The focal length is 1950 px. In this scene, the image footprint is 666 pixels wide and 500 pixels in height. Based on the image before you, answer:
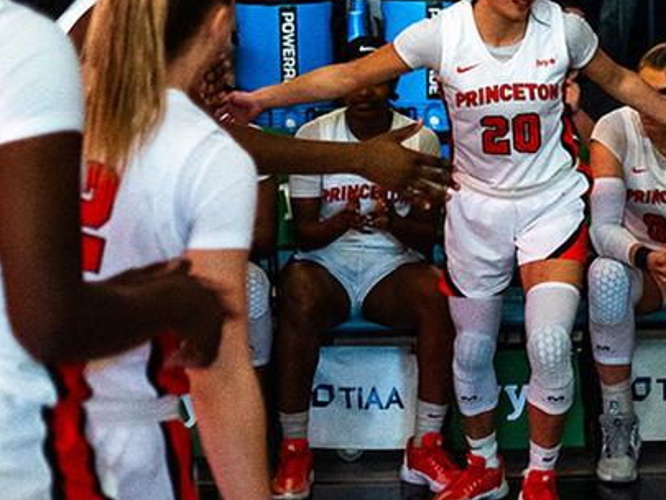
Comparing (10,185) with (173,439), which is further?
(173,439)

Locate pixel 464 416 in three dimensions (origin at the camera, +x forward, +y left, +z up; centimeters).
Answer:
(596, -40, -51)

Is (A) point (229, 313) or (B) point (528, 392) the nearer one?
(A) point (229, 313)

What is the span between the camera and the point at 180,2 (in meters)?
2.70

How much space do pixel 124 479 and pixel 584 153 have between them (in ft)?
14.5

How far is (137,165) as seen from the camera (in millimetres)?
2639

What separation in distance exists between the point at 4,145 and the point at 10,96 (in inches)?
2.1

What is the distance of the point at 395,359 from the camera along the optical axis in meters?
6.35

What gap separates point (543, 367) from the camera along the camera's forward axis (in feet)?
19.0

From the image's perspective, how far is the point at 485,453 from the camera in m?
5.95

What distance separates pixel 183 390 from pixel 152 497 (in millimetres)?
184

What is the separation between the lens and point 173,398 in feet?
8.91

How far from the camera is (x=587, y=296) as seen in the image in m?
6.00

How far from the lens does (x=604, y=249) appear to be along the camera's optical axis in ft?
19.9

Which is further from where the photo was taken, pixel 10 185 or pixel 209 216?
pixel 209 216

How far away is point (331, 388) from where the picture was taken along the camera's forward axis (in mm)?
6406

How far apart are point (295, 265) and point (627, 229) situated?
3.48 ft

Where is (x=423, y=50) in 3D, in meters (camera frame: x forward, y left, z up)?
(5.60, -0.26, 0.57)

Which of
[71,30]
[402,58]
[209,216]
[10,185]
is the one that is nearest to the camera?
[10,185]

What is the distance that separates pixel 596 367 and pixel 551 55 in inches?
44.8

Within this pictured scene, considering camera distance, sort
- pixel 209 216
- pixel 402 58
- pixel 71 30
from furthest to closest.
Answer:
pixel 402 58 → pixel 71 30 → pixel 209 216

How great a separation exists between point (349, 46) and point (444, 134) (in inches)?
28.8

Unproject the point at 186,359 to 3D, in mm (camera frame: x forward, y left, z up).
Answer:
(2466, 179, -134)
